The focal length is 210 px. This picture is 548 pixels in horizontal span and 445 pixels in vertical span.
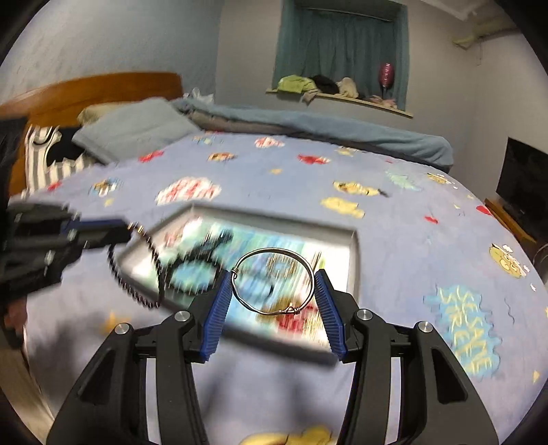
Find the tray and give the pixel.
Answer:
(352, 253)

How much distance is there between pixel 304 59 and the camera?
2100 mm

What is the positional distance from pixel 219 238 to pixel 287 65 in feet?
8.02

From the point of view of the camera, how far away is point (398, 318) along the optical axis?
19.3 cm

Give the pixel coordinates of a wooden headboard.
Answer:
[92,89]

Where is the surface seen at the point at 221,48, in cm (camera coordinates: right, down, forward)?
(-58.9, -209.9, 180.1)

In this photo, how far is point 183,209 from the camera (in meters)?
0.36

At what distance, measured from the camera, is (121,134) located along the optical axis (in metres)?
0.73

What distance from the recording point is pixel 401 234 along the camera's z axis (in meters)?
0.34

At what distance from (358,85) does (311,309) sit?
288.9cm

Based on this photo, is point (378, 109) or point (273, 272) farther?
point (378, 109)

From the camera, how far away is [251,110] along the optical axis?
3.859 feet

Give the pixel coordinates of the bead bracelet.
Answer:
(144, 273)

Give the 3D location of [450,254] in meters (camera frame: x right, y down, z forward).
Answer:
(0.333, 0.056, 0.284)

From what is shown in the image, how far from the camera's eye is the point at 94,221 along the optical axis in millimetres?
115

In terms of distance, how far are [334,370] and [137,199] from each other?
52.2 centimetres

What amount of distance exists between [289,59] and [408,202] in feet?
7.71

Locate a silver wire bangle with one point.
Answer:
(274, 253)

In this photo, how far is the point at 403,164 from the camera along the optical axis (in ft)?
2.73

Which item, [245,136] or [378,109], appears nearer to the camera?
[245,136]

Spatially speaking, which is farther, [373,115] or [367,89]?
[367,89]
